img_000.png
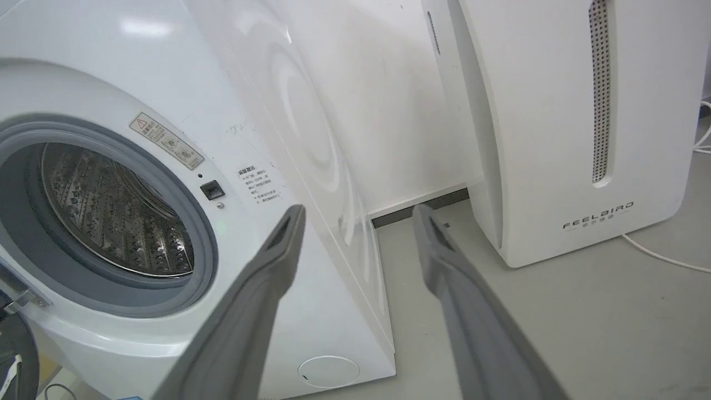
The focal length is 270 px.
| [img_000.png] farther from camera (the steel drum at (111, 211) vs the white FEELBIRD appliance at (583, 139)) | the steel drum |
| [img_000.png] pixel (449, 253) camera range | 3.4 inches |
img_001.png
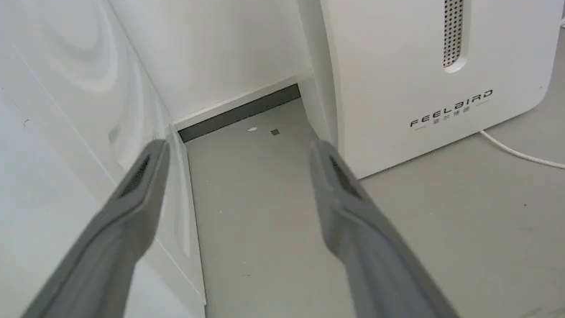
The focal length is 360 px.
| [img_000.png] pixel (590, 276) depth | 21.4 inches |
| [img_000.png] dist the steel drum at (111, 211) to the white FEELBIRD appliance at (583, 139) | 34.9 inches |
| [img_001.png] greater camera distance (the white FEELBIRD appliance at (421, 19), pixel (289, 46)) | pixel (289, 46) |
